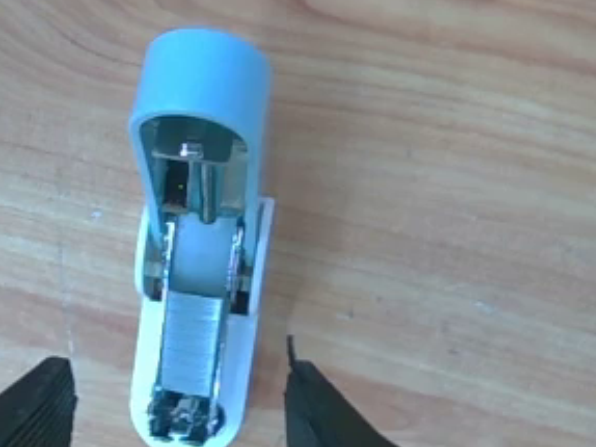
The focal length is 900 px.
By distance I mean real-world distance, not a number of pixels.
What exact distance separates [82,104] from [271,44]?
4.7cm

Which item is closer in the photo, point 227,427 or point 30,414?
point 30,414

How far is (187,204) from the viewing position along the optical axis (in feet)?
0.571

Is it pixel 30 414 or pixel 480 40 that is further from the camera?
pixel 480 40

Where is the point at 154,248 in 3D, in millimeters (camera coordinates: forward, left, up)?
(189, 31, -5)

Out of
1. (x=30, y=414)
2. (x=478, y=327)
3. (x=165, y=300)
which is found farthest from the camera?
(x=478, y=327)

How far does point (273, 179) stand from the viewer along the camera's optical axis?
0.211 metres

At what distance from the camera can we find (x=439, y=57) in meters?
0.207

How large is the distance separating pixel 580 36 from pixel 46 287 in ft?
0.448

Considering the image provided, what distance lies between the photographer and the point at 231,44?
0.143 metres

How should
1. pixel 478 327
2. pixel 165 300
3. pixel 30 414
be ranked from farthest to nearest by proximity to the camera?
pixel 478 327 → pixel 165 300 → pixel 30 414

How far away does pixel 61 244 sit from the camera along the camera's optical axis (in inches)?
8.40

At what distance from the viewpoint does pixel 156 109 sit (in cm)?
13.9

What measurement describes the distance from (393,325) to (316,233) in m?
0.029

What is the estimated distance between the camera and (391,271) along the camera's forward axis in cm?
21.3

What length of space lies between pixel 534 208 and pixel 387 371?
51 millimetres

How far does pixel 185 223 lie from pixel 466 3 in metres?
0.080

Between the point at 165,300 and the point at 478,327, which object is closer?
the point at 165,300

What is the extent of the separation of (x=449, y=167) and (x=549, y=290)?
0.037 meters

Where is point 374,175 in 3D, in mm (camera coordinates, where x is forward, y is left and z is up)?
(211, -17, 11)

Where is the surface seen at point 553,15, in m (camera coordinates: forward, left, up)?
(0.206, -0.056, 0.046)

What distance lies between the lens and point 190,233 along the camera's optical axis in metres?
0.186

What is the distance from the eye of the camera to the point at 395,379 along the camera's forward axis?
21.6 centimetres
